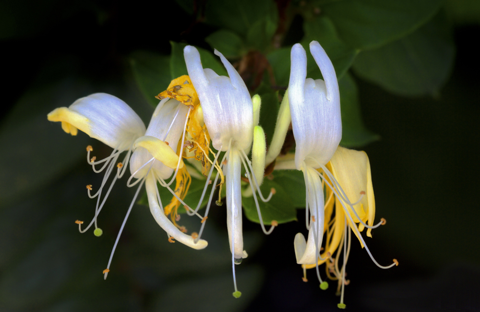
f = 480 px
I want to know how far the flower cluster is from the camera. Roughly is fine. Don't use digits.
Three inches.
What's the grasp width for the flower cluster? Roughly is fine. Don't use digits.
Two inches.
